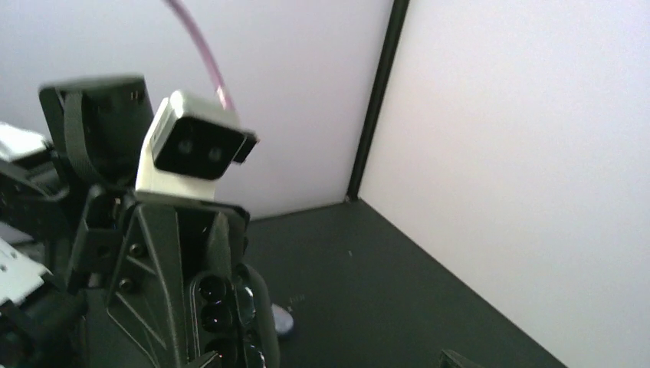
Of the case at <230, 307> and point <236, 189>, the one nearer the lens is the case at <230, 307>.
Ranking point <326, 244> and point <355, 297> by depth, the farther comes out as point <326, 244>.
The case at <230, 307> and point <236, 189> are 0.703 m apart.
